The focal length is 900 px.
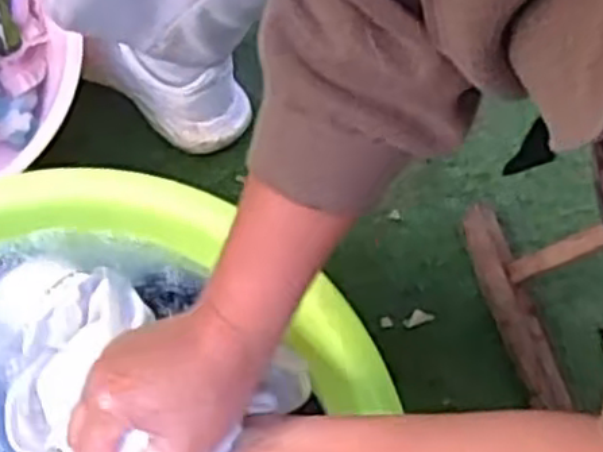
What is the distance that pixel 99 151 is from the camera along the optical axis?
922 millimetres

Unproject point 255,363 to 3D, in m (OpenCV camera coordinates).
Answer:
(-0.025, 0.072, 0.476)

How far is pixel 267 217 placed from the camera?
18.72 inches

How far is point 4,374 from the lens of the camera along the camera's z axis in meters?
0.690

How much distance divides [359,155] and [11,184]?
0.344m

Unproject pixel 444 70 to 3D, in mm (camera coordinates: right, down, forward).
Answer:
(58, -66, 417)

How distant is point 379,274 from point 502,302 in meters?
0.112

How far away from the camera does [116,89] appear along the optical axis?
918 millimetres

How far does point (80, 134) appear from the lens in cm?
91.5

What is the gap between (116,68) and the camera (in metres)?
0.850

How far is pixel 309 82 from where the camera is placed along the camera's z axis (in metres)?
0.439

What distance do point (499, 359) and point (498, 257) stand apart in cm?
9.5

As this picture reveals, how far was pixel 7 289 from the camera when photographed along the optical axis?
70.7cm

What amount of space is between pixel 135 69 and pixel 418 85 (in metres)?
0.473

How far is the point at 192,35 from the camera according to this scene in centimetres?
74.8

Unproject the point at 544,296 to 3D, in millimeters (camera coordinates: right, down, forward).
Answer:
(227, 71, 947)
